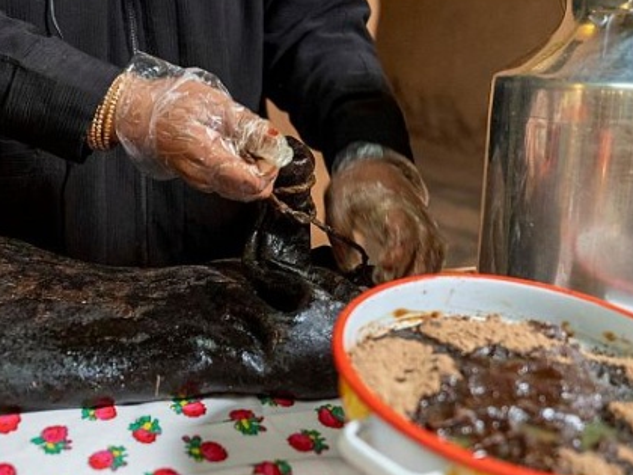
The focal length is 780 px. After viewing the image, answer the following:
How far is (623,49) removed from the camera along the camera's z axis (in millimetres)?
804

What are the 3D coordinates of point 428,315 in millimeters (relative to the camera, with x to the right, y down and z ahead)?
(110, 77, 790)

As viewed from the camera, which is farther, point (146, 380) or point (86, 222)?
point (86, 222)

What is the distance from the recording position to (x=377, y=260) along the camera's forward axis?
112 centimetres

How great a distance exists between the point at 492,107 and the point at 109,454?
0.59 meters

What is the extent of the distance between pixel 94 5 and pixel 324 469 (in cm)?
83

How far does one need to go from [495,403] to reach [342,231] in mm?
592

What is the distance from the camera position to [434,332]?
2.39 feet

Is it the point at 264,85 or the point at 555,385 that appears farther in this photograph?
the point at 264,85

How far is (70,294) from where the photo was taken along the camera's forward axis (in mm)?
883

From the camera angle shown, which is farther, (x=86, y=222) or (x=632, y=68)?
(x=86, y=222)

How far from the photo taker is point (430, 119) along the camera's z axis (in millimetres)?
2443

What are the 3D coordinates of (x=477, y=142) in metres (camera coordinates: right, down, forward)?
(0.45, -0.27, 2.25)

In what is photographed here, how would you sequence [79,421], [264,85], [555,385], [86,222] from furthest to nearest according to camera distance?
[264,85] > [86,222] > [79,421] > [555,385]

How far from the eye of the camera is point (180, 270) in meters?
0.99

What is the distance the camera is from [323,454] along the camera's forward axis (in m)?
0.74

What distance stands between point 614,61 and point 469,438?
431 mm

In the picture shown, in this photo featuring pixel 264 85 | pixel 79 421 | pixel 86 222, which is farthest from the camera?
pixel 264 85

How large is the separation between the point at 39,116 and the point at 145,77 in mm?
145

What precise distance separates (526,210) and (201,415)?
42 cm

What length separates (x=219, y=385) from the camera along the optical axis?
843 millimetres

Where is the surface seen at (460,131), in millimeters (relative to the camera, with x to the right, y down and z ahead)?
(416, -308, 2318)

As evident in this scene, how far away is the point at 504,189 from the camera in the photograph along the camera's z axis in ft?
3.06
